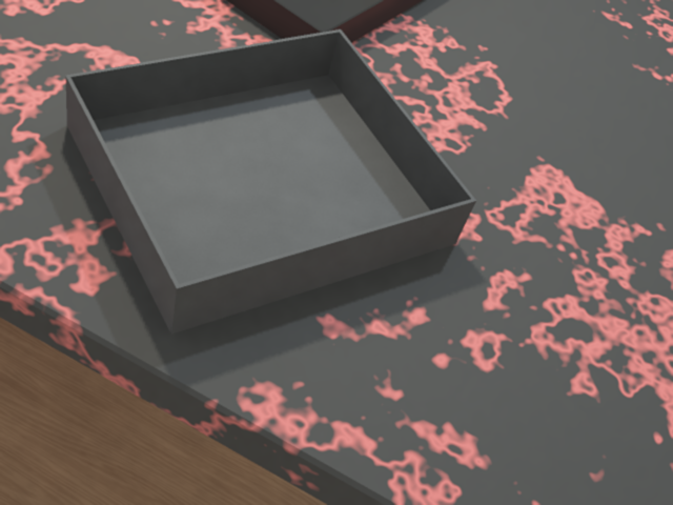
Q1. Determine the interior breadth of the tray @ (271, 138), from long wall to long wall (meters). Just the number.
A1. 0.142

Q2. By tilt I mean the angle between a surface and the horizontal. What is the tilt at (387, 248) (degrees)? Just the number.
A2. 90

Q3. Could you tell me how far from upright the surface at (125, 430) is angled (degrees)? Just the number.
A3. 90

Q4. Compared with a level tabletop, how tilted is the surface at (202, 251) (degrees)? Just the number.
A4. 0

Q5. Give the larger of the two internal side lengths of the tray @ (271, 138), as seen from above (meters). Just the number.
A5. 0.161

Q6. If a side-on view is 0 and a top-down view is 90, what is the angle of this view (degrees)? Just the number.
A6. 48

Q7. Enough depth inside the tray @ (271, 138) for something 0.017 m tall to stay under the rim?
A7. yes

